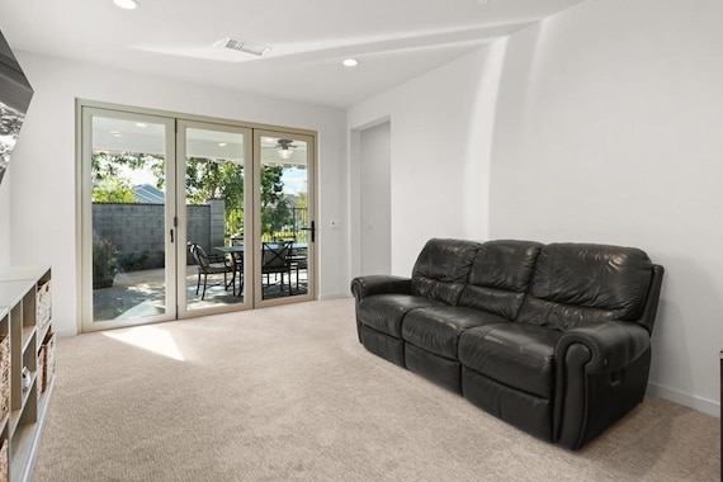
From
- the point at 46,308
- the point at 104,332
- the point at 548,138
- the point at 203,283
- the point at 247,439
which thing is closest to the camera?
the point at 247,439

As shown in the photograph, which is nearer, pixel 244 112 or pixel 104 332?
pixel 104 332

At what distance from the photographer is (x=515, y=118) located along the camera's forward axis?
3.33 meters

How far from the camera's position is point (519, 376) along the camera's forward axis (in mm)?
2044

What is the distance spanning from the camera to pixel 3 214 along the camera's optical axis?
3.43 metres

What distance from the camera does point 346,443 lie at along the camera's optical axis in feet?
6.58

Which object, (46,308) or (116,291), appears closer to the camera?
(46,308)

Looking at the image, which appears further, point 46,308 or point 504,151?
point 504,151

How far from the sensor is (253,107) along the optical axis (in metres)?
4.88

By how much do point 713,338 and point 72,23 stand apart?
16.1ft

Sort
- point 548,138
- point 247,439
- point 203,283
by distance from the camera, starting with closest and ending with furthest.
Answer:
point 247,439, point 548,138, point 203,283

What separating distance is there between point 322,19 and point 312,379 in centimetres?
273

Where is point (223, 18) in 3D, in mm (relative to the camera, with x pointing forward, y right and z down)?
(3054, -1060, -1715)

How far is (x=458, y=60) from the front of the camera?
152 inches

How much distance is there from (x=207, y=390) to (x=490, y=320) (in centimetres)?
194

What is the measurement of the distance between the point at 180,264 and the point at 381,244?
9.10ft

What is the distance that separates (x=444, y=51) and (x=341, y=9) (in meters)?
1.20

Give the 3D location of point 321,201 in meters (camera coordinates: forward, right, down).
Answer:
(5.51, -0.56, -0.56)

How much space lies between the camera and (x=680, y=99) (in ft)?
7.74

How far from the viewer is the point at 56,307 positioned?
382 centimetres

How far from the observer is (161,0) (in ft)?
9.13

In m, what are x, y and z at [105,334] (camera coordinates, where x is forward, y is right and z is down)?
(3.96, -2.55, 0.93)

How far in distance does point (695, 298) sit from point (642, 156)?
927 mm
